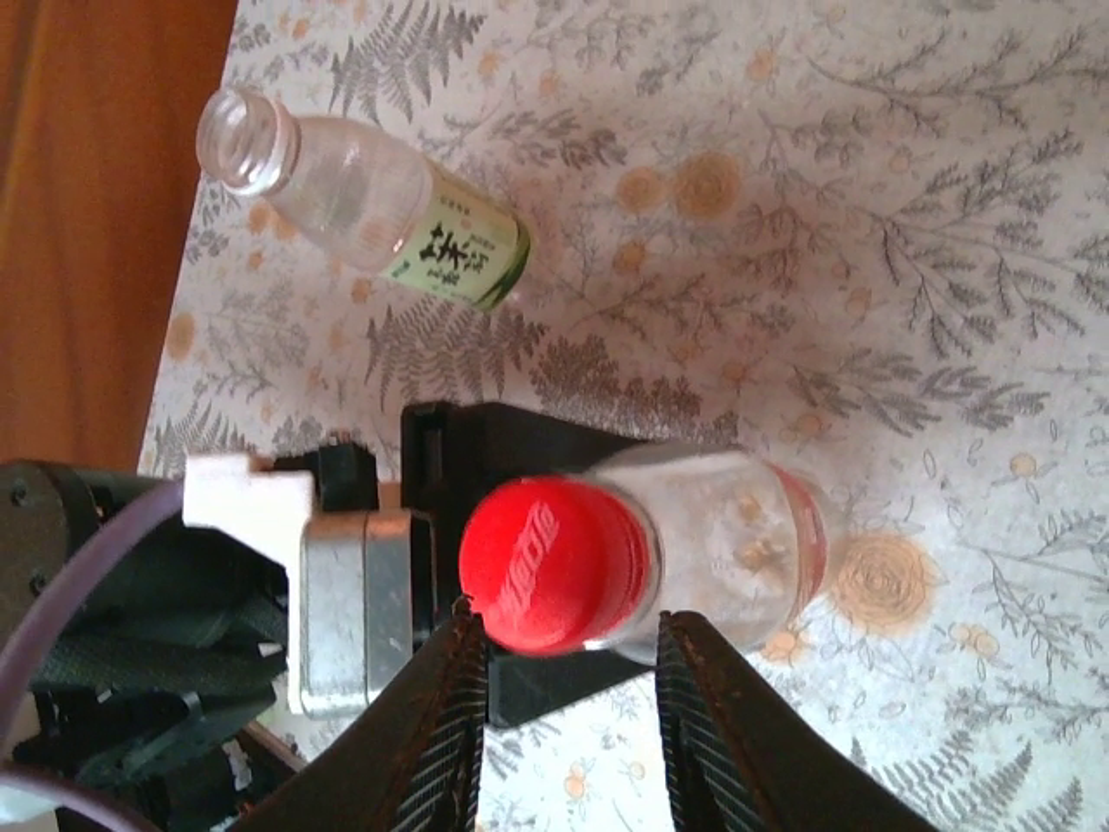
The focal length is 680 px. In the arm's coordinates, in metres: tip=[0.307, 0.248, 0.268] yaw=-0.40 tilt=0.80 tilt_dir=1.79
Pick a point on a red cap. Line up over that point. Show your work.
Red cap: at (555, 565)
Where the gripper would land: (743, 594)
Gap right in the image ≈ -0.008 m
Gap up in the image ≈ 0.011 m
Image right, in the arm's axes = (cos(yaw), sin(yaw)) = (cos(-0.40), sin(-0.40)) = (0.921, -0.389)
Image up, in the arm's axes = (-sin(yaw), cos(yaw)) = (0.389, 0.921)
Move = gap right × image right + gap up × image up = -0.008 × (0.921, -0.389) + 0.011 × (0.389, 0.921) = (-0.003, 0.013) m
Target = tip + move = (0.307, 0.248) + (-0.003, 0.013) = (0.304, 0.261) m
Length of the move = √((-0.003)² + 0.013²) = 0.013 m
Lined up already (within 0.02 m)? 0.013 < 0.02, so yes
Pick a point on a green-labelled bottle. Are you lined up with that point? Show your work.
Green-labelled bottle: at (373, 210)
Where the gripper would land: (743, 594)
Gap right in the image ≈ -0.167 m
Gap up in the image ≈ 0.158 m
Image right, in the arm's axes = (cos(yaw), sin(yaw)) = (cos(-0.40), sin(-0.40)) = (0.921, -0.389)
Image up, in the arm's axes = (-sin(yaw), cos(yaw)) = (0.389, 0.921)
Move = gap right × image right + gap up × image up = -0.167 × (0.921, -0.389) + 0.158 × (0.389, 0.921) = (-0.092, 0.210) m
Target = tip + move = (0.307, 0.248) + (-0.092, 0.210) = (0.215, 0.458) m
Length of the move = √((-0.092)² + 0.210²) = 0.229 m
Lined up (within 0.02 m)? 0.229 ≥ 0.02, so no
